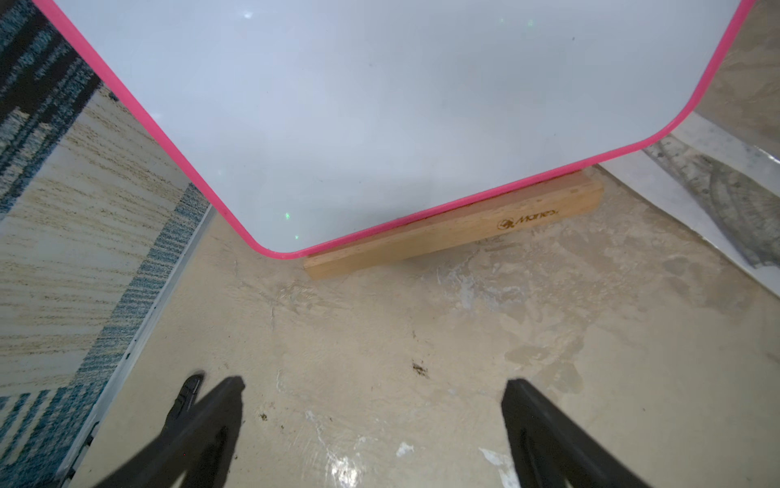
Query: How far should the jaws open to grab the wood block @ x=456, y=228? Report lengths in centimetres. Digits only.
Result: 2.2
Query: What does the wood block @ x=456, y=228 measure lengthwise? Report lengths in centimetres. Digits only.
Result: 18.6
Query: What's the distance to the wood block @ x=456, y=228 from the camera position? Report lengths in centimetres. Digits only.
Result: 17.3
